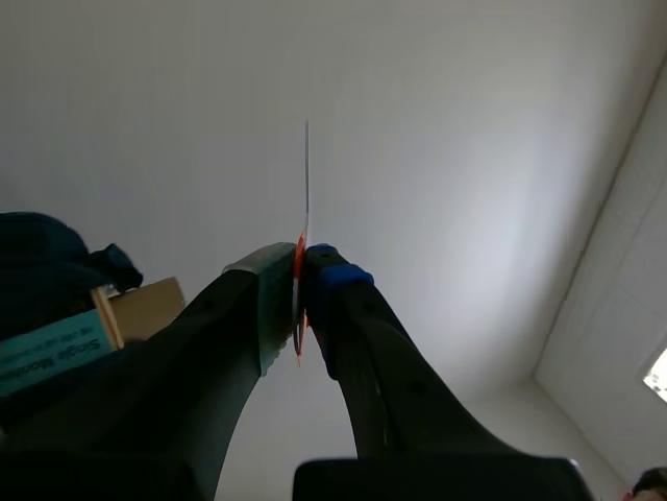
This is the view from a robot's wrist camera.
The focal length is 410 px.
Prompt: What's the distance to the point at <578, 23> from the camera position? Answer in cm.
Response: About 110.1 cm

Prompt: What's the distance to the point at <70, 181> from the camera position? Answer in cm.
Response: About 87.5 cm

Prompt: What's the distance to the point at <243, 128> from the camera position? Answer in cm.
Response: About 95.3 cm

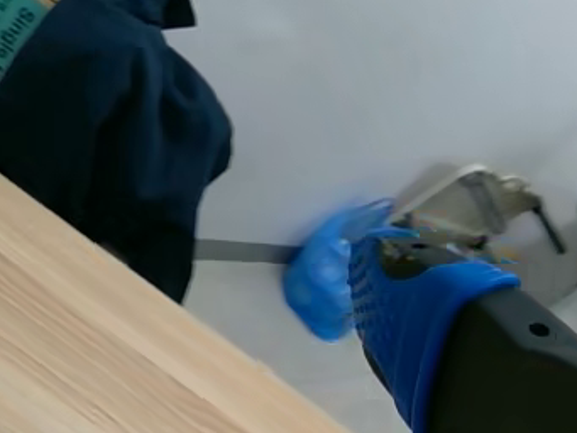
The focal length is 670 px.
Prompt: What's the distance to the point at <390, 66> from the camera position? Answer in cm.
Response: About 163.4 cm

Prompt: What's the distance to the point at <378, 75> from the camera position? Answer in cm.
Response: About 164.4 cm

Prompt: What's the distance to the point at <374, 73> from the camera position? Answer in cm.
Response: About 163.1 cm

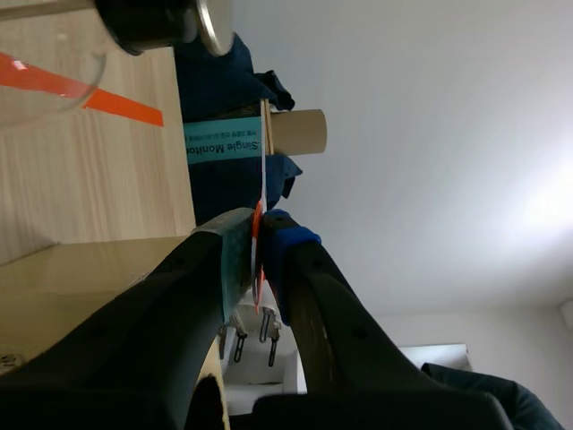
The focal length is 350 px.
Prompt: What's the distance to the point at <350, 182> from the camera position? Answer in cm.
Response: About 137.3 cm

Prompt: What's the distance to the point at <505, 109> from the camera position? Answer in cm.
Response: About 108.9 cm

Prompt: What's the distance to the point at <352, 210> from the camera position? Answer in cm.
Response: About 151.1 cm

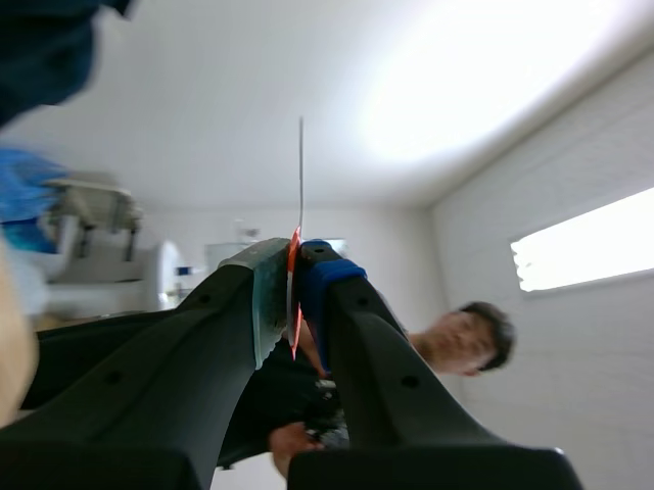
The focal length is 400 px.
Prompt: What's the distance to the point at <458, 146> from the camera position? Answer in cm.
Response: About 196.9 cm

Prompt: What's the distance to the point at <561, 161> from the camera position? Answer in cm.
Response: About 173.0 cm

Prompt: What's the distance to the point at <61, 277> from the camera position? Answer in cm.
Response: About 215.3 cm

